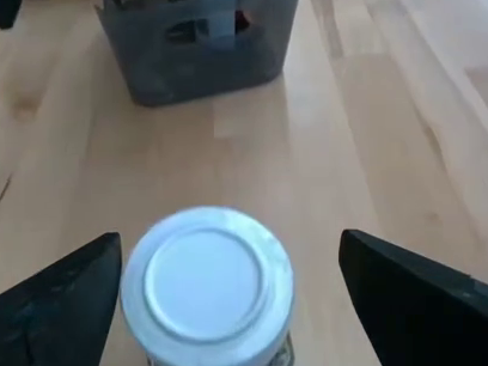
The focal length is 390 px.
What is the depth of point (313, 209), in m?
0.231
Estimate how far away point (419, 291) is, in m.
0.074
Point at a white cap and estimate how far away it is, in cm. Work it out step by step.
Position in the image: (207, 285)
Endpoints: (122, 295), (292, 295)
Apparent size = 292 - 122 = 170 px
Real size ≈ 4.3 cm
Distance = focal length × real size / apparent size = 390 × 4.3 / 170 = 9.9 cm
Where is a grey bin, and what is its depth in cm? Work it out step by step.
Position in the image: (175, 71)
Endpoints: (111, 43), (290, 34)
Apparent size = √((290 - 111)² + (43 - 34)²) = 179 px
Real size ≈ 12.4 cm
Distance = focal length × real size / apparent size = 390 × 12.4 / 179 = 27.0 cm
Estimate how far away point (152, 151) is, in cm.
27.4
